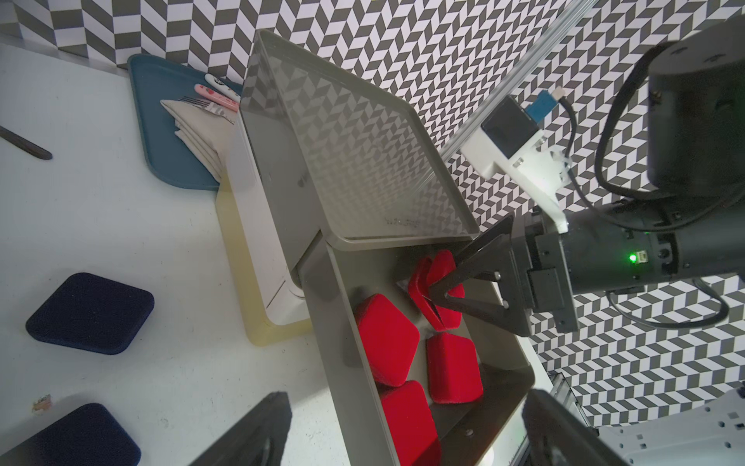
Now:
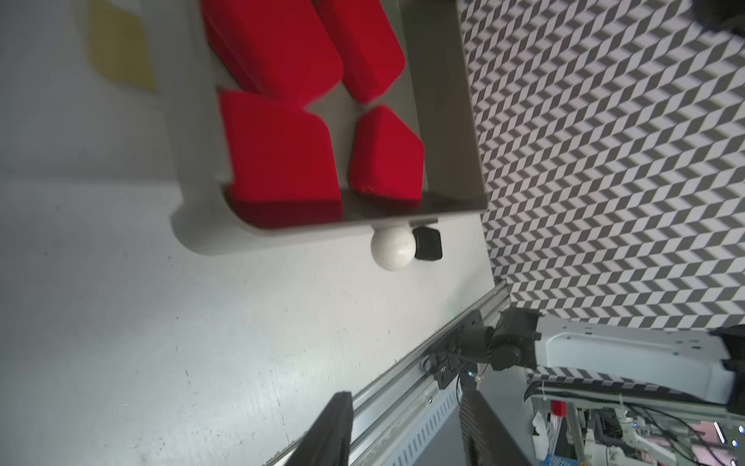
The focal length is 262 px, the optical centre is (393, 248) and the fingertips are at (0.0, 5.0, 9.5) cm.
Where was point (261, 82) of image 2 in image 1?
[389, 381]
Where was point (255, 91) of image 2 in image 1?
[388, 388]
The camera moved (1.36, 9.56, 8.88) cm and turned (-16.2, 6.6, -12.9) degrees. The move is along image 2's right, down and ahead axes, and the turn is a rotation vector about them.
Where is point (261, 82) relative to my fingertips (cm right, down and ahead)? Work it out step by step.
Same point in image 1: (389, 381)
Lens distortion: small, but non-square pixels can throw off triangulation
Estimated depth ~ 11.9 cm
Right of the camera ~ -6.1 cm
Down from the camera ~ -7.1 cm
From the fingertips = (right, down, depth) - fingertips = (-6.1, -7.1, 11.9) - (0.0, 5.0, 9.5) = (-6.1, -12.1, 2.4) cm
Between the fingers? no
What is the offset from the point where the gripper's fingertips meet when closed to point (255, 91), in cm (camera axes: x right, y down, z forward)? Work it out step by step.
Same point in image 1: (388, 388)
Lens distortion: small, but non-square pixels can throw off triangulation
Estimated depth ~ 12.3 cm
Right of the camera ~ -6.5 cm
Down from the camera ~ -7.0 cm
From the fingertips = (right, down, depth) - fingertips = (-6.5, -7.0, 12.3) - (0.0, 5.0, 9.5) = (-6.5, -12.0, 2.8) cm
Between the fingers? no
